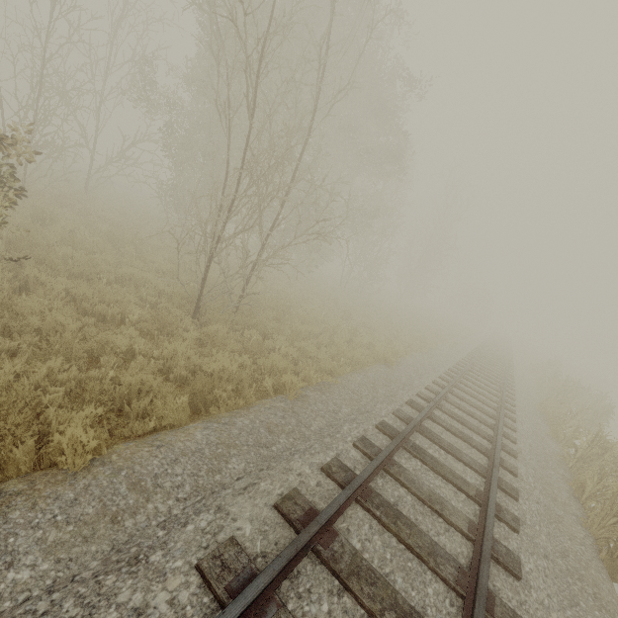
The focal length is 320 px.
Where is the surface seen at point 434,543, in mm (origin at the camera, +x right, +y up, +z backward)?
(1496, -2795, -3774)

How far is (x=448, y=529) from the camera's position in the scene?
4.18m

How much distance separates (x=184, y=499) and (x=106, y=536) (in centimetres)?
72

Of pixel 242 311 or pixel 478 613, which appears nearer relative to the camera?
pixel 478 613

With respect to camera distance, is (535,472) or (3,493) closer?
(3,493)

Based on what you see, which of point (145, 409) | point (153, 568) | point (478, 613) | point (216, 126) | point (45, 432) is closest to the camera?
point (153, 568)

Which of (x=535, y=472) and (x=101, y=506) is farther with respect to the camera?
(x=535, y=472)

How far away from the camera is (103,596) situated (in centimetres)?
219

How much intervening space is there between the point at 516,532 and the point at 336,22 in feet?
69.6

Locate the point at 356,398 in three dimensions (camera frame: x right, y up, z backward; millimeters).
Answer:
(1060, -2016, -7074)

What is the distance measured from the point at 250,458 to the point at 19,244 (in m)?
7.72

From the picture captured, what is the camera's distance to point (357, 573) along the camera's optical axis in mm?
3030

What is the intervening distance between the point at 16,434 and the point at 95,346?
86.8 inches

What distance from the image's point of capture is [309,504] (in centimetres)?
355

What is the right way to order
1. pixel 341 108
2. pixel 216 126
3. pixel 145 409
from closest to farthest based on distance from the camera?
pixel 145 409 < pixel 216 126 < pixel 341 108

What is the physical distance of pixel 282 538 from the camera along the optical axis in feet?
10.2

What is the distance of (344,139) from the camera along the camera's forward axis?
19605mm

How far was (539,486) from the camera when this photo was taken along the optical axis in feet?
21.8

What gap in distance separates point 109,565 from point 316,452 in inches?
107

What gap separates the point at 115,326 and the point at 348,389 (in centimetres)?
535

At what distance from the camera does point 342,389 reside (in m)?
7.28

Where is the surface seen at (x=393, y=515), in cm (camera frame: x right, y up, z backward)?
(104, -256, -392)

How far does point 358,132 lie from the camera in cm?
1786
